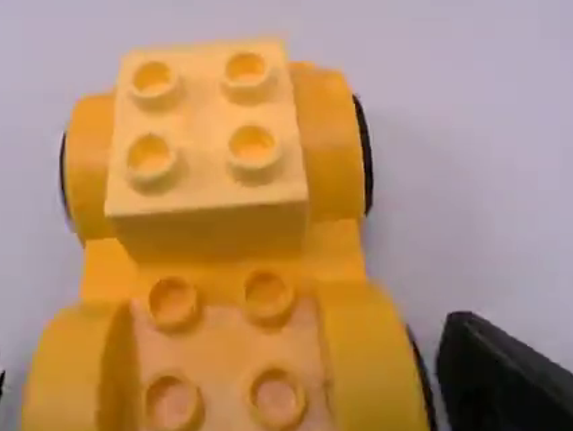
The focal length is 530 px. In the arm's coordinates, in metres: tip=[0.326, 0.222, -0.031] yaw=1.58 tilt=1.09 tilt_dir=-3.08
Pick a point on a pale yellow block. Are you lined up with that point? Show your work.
Pale yellow block: pixel (209, 125)
Spot straight below the gripper: (220, 346)
Error right in the picture: about 0.001 m
Error up in the picture: about 0.027 m
Picture right, in the arm's axes = (cos(yaw), sin(yaw)) = (cos(1.58), sin(1.58)) = (-0.009, 1.000)
Picture up, in the arm's axes = (-sin(yaw), cos(yaw)) = (-1.000, -0.009)
Move = error right * picture right + error up * picture up = 0.001 * (-0.009, 1.000) + 0.027 * (-1.000, -0.009) = (-0.027, 0.001) m
Goal = tip + move = (0.326, 0.222) + (-0.027, 0.001) = (0.299, 0.223) m
Length of the move = sqrt((-0.027)^2 + 0.001^2) = 0.027 m
Lined up (within 0.02 m)? 0.027 >= 0.02, so no
